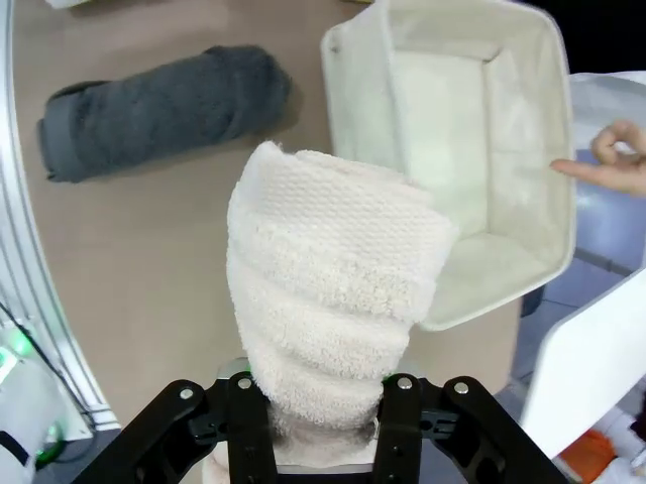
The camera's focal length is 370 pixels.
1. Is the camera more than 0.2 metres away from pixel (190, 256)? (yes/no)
yes
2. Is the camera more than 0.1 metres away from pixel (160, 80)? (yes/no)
yes
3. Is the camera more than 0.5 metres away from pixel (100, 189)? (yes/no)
no
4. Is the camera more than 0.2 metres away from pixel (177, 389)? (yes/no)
no
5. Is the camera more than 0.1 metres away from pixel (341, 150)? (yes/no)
yes
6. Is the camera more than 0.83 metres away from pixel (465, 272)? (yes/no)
no
